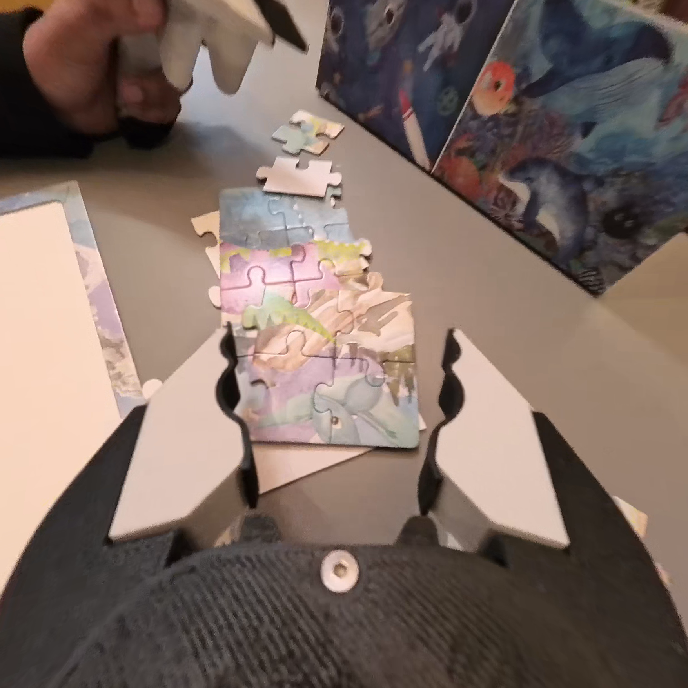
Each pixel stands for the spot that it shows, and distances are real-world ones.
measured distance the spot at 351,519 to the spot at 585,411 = 14.1 centimeters.
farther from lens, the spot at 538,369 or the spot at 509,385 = The spot at 538,369.
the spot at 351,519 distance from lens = 14.5 centimeters.
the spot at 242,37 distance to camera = 20.5 centimeters.
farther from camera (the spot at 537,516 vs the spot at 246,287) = The spot at 246,287.
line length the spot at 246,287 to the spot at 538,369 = 18.3 centimeters.
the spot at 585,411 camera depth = 17.5 centimeters.
